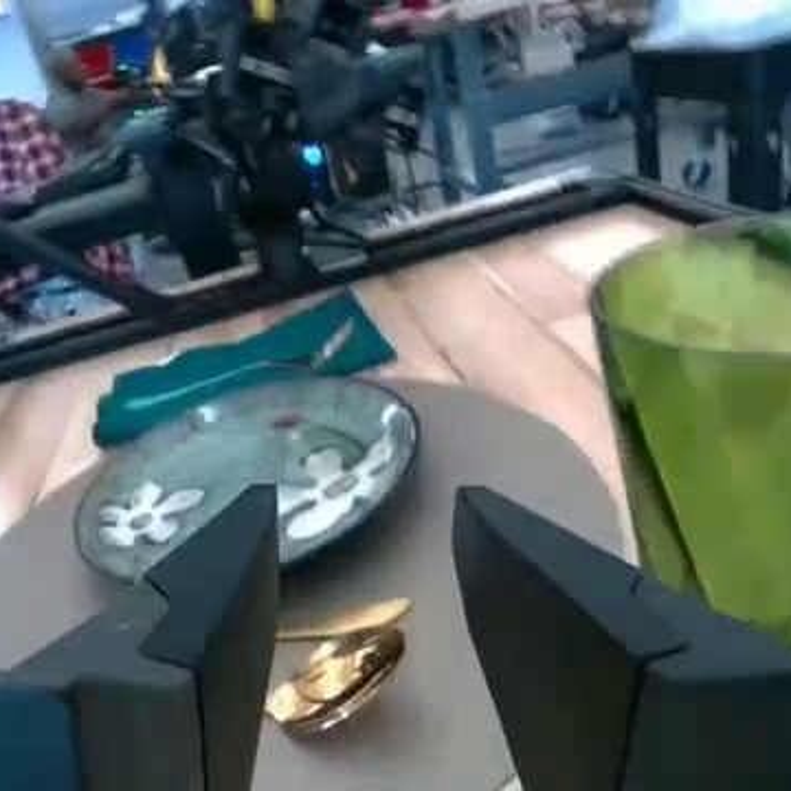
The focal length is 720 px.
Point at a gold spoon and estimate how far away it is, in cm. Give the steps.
Position in the image: (326, 693)
Opposite edges: (285, 729), (391, 629)
Span in pixels = sqrt((391 - 285)**2 + (729 - 629)**2) = 146 px
Physical span ~ 5.7 cm
Distance from the camera = focal length * physical span / span in pixels = 720 * 5.7 / 146 = 28.1 cm
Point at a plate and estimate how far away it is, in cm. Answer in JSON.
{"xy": [306, 436], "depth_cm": 48.0}
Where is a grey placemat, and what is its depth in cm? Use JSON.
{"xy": [425, 743], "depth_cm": 25.9}
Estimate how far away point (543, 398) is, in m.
0.450
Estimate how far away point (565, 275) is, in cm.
61.7
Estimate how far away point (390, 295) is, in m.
0.687
